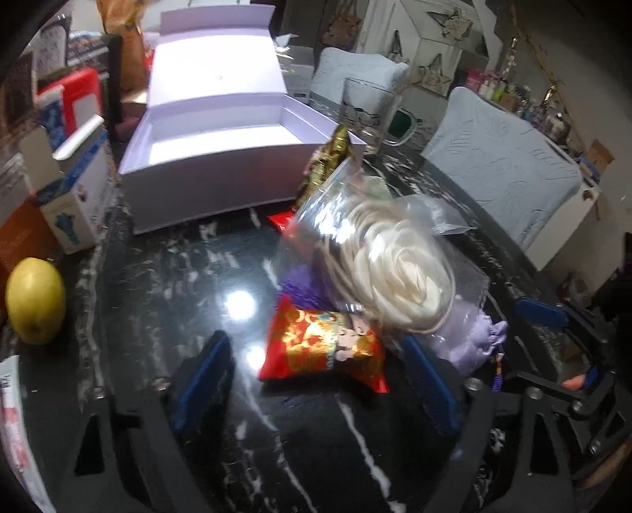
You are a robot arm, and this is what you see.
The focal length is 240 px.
1. Give the pixel coordinates of the open lavender gift box.
<221, 157>
2. Which sits in front relative to the camera, point <362, 124> or point <347, 225>? Reply in plain English.
When point <362, 124> and point <347, 225> are compared by distance to the camera, the closer is point <347, 225>.
